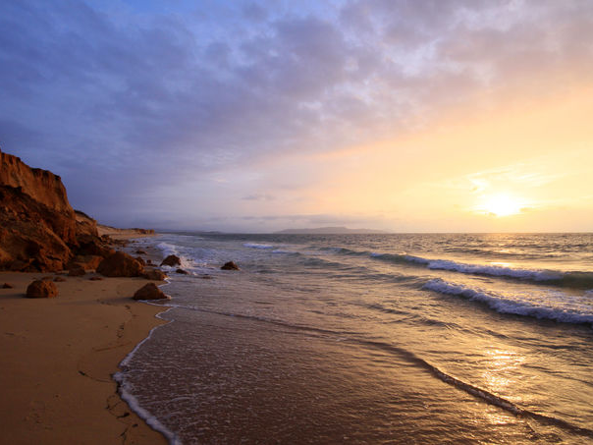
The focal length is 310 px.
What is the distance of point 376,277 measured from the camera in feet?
45.7

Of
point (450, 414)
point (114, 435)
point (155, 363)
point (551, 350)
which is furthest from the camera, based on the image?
point (551, 350)

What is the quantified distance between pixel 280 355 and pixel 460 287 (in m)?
8.17

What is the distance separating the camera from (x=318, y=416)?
2.82 metres

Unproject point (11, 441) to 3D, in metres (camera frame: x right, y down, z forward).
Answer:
(-1.99, 1.53, 2.13)

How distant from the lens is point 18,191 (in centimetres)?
1178

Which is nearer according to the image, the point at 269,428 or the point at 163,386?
the point at 269,428

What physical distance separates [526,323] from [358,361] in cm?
492

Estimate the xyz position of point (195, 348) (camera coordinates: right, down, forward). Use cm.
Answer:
(-145, 181, 442)

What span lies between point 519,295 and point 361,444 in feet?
31.4

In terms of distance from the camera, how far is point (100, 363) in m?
3.67

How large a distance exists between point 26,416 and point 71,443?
625 mm

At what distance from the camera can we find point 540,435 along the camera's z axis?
276 centimetres

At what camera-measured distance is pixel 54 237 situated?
10641 mm

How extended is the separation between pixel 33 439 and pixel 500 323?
784cm

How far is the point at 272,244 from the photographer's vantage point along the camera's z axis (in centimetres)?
5217

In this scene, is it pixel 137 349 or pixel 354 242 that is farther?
pixel 354 242

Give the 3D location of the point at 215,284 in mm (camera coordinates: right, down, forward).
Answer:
(-2861, 2195, 10875)

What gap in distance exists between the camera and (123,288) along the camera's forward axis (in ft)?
28.7

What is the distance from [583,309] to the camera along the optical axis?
753cm

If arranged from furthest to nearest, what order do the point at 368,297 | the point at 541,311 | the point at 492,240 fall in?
the point at 492,240
the point at 368,297
the point at 541,311

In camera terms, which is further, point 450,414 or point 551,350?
point 551,350

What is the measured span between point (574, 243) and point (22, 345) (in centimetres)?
5434
